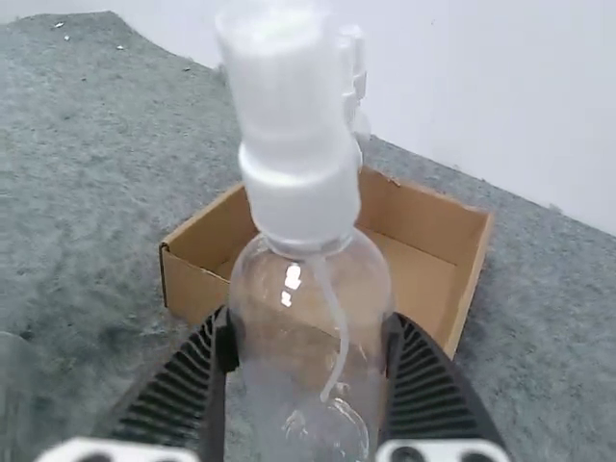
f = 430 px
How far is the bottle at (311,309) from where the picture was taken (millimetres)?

Around 105 millimetres

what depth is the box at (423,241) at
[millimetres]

Around 320 millimetres

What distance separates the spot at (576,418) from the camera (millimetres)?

Around 225 millimetres

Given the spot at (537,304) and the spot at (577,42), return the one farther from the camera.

The spot at (577,42)

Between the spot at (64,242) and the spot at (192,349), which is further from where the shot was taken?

The spot at (64,242)

